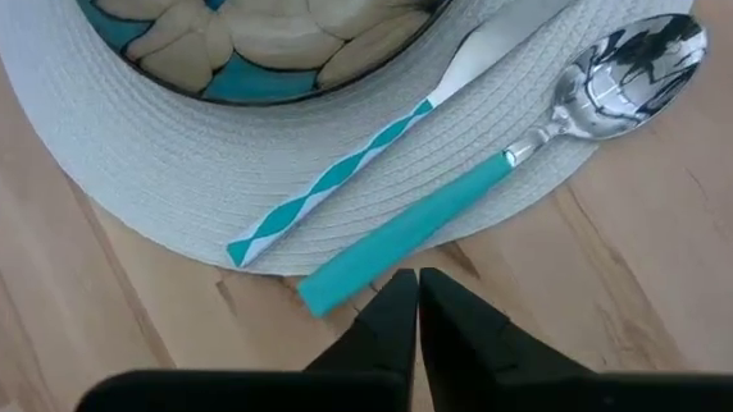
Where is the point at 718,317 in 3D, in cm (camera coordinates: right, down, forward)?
(14.9, 4.8, 17.0)

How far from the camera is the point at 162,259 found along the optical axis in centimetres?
22.3

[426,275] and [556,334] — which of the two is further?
[556,334]

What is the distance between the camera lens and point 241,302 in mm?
214

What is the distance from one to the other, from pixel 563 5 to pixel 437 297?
0.157 meters

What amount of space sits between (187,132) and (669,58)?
0.217m

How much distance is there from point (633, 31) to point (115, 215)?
26.1 centimetres

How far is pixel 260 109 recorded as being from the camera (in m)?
0.205

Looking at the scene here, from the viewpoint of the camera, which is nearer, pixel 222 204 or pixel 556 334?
pixel 556 334

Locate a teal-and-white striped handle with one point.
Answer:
(346,173)

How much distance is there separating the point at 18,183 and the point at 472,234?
259 mm

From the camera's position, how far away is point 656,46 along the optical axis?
6.19 inches

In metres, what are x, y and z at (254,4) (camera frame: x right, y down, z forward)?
(-0.053, -0.096, 0.198)

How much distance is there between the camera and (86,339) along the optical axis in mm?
235

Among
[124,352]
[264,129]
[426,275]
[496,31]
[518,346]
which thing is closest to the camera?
[518,346]

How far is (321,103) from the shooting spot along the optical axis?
0.198m

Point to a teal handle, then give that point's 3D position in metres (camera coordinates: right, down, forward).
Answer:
(473,196), at (0.046, -0.004, 0.178)

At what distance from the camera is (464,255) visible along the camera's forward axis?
191 mm

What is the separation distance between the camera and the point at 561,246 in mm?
182
